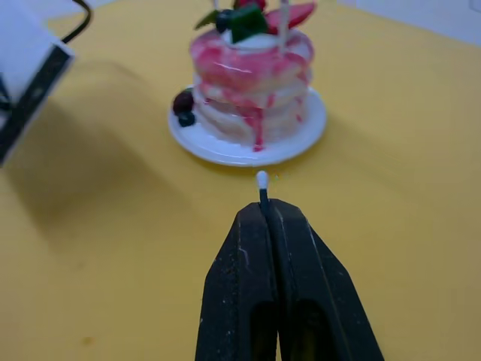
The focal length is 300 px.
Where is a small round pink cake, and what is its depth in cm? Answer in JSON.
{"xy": [251, 86], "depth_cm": 18.4}
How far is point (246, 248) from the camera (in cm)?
6.8
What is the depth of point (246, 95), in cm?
18.9
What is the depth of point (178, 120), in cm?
22.8
